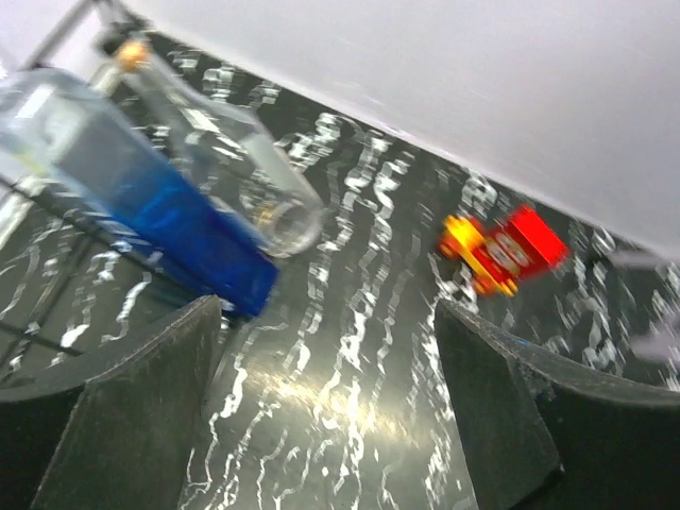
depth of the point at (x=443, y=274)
54.9cm
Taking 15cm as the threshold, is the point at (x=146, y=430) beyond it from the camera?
No
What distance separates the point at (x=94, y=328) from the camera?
43.2cm
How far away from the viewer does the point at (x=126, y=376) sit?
8.3cm
